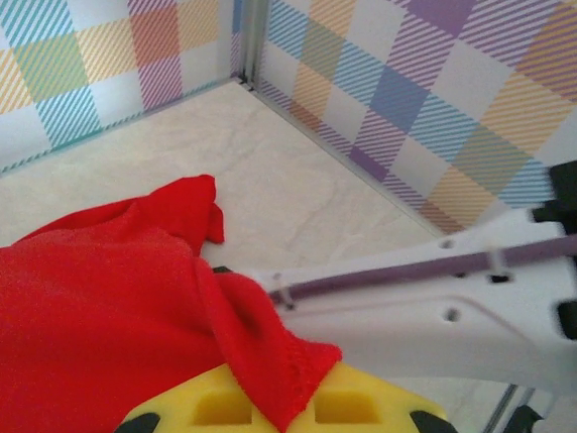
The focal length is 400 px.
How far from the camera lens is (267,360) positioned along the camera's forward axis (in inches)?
3.20

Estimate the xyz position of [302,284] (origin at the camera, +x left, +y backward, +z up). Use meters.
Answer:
(-0.007, -0.208, -0.035)

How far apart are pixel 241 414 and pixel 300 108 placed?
32.00 inches

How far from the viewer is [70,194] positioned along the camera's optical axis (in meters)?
0.585

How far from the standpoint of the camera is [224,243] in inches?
22.73

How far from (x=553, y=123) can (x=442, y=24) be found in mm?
201

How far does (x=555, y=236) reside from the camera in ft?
0.499

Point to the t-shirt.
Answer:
(86, 310)

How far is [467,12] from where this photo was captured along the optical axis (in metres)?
0.527

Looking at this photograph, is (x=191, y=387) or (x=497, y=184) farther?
(x=497, y=184)

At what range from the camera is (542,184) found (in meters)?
0.570

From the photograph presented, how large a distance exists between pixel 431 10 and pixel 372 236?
0.337 metres

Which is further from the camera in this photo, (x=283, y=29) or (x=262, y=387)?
(x=283, y=29)

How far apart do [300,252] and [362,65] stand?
1.130ft

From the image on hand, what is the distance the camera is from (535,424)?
49.3cm

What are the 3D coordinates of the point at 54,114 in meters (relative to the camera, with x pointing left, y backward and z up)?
(0.368, -0.612, 0.160)

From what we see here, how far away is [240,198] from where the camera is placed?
63.4cm

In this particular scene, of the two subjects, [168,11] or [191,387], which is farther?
[168,11]
